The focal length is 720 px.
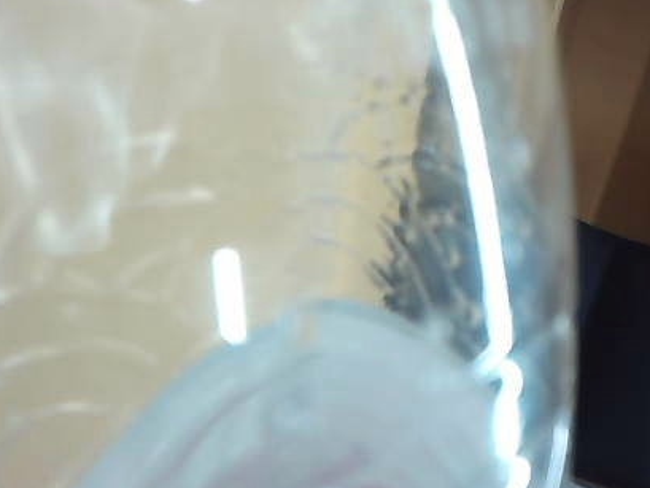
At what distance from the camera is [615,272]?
1.204 m

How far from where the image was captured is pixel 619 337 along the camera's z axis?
115.3 cm

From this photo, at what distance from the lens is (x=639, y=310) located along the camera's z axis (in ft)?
3.792

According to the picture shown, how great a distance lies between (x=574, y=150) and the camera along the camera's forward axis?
5.240ft

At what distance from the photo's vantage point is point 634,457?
110.2 centimetres

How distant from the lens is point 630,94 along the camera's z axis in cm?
152.5

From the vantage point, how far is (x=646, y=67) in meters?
1.501

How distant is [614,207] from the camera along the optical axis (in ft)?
5.216
